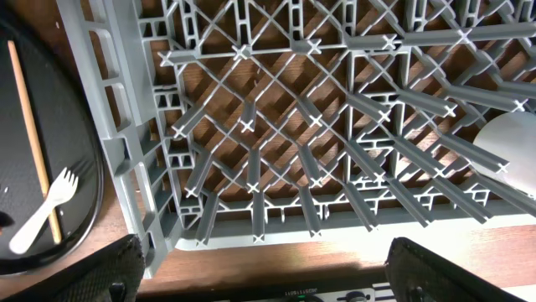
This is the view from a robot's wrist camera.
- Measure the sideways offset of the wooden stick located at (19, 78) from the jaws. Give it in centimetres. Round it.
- Something like 26 centimetres left.
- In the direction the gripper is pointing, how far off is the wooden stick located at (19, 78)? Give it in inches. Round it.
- Roughly 8 inches.
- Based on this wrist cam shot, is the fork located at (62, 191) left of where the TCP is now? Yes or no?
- yes
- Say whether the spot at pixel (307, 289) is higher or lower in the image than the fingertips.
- In the image, the spot at pixel (307, 289) appears lower than the fingertips.
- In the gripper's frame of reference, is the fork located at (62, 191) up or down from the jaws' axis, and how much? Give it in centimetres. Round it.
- It's 11 centimetres down.
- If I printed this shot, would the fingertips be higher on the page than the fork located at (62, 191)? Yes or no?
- No.
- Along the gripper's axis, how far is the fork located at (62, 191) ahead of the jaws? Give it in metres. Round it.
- Roughly 0.20 metres ahead of the tips.
